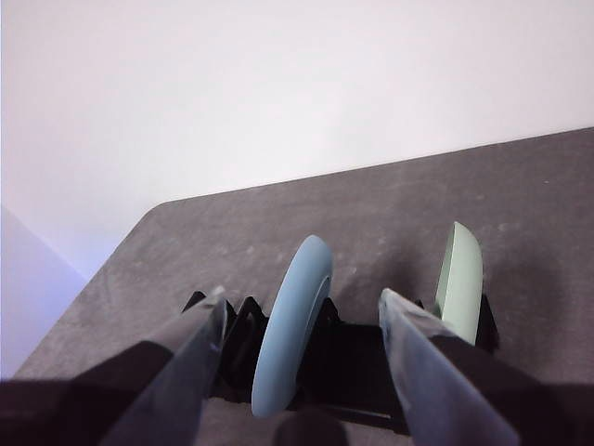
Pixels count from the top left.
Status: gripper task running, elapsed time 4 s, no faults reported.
What is the projected distance from the fingertips to the rack at 348,357 along the approach direction?
=> 0.296 metres
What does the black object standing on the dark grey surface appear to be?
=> It appears to be a rack with slots for holding things upright.
How much do the fingers need to go left or right to get in line with the rack at 348,357?
=> 0.054 metres right
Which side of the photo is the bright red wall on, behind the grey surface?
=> The wall behind the grey surface is not red; it is whitish.
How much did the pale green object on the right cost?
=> The photo can't show its price.
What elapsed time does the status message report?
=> 4 s
